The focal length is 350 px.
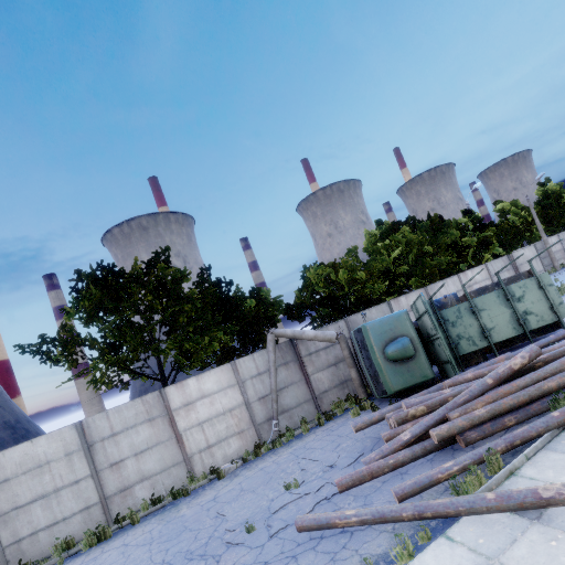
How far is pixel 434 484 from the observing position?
6682mm

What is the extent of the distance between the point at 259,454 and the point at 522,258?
70.5 feet

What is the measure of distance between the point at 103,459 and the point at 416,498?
1091 cm

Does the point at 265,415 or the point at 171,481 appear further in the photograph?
the point at 265,415

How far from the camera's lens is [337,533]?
6.56 meters

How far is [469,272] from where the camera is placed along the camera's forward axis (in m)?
21.1

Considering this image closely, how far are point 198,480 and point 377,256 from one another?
16.0m

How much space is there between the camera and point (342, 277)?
19444 mm

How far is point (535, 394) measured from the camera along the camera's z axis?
8.01 m

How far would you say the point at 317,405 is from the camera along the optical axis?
15.5 metres

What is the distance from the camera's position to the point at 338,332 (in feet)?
54.6

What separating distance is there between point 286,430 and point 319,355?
368cm

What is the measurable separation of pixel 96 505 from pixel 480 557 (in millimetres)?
12291

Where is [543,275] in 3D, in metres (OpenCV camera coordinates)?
(10.95, -0.24, 14.19)

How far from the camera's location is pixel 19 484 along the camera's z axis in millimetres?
11467

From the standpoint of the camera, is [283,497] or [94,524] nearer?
[283,497]

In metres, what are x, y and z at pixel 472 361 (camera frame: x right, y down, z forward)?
(7.99, 3.35, 14.09)

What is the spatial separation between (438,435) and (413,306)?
7.33 meters

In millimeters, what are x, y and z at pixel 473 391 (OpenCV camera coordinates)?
(4942, 2827, 8612)

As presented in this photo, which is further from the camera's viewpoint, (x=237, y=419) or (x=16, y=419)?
(x=16, y=419)

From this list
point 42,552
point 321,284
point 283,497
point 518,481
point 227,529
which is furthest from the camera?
point 321,284

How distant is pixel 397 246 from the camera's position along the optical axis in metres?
21.9

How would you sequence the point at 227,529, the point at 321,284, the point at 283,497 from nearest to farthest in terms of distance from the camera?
the point at 227,529
the point at 283,497
the point at 321,284
